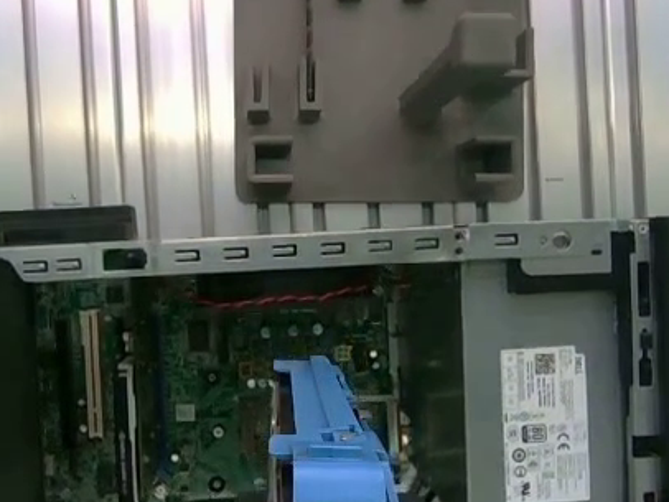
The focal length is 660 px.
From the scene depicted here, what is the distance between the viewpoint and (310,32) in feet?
1.51

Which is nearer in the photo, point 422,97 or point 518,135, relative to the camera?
point 422,97

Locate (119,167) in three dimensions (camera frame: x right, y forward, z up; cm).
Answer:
(-15.4, 45.8, 6.0)

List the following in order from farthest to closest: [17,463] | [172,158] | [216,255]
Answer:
[172,158], [17,463], [216,255]

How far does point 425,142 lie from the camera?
0.48 meters

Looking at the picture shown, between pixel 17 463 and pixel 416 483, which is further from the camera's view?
pixel 416 483

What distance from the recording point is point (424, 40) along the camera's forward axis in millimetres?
477

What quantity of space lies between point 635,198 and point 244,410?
1.070 ft

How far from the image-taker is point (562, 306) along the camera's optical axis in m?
0.33

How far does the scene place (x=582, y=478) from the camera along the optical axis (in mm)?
327

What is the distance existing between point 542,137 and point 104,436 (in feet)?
1.24

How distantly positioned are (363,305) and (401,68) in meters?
0.17

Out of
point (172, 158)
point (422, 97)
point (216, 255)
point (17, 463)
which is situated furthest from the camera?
point (172, 158)

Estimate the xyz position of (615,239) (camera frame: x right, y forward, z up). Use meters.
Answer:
(0.133, 0.322, 0.005)

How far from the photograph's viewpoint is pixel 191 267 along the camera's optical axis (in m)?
0.29

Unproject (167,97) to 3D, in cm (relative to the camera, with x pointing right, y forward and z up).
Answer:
(-12.0, 46.3, 11.0)

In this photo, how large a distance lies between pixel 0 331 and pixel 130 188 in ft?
0.50

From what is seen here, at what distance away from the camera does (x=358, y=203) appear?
1.561 feet

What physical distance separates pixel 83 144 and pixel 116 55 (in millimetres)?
68

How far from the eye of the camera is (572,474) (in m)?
0.33

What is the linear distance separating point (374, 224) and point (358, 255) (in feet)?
0.59

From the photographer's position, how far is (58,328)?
42.7cm
